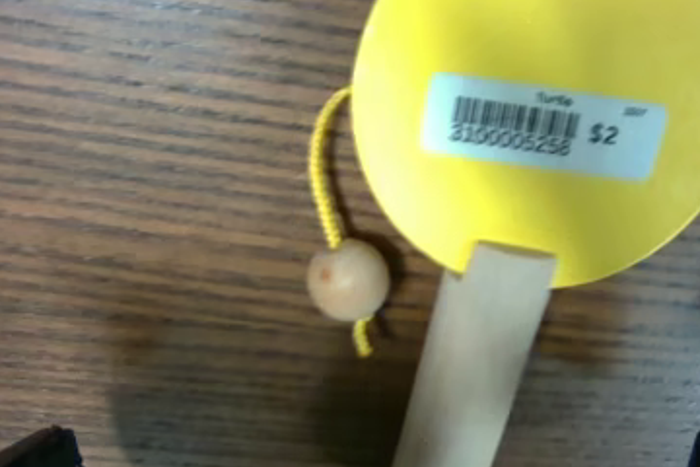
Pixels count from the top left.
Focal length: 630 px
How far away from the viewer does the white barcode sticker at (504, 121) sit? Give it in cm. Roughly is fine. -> 8 cm
